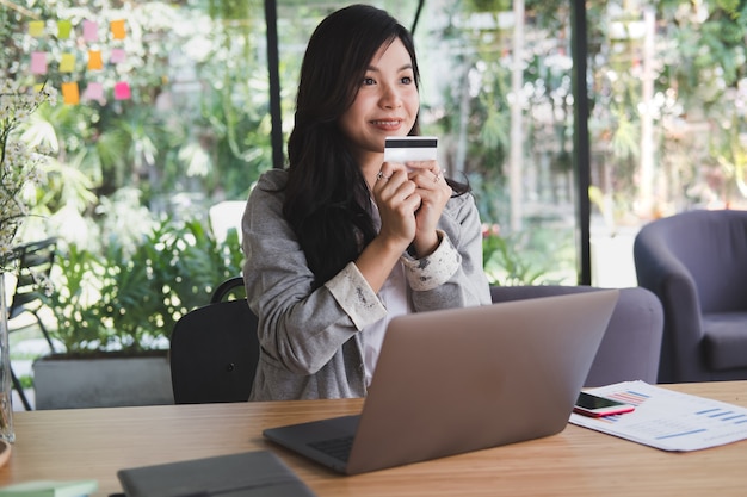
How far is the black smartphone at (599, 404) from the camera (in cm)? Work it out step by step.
Edges: (578, 396), (633, 410)
True span across the line of sight: about 8.3 cm
Span in the image = sqrt((633 - 578)^2 + (410 - 396)^2) = 57 px
Focal length: about 1000 px
Depth = focal length * true span / span in the image = 1000 * 8.3 / 57 = 145.6 cm
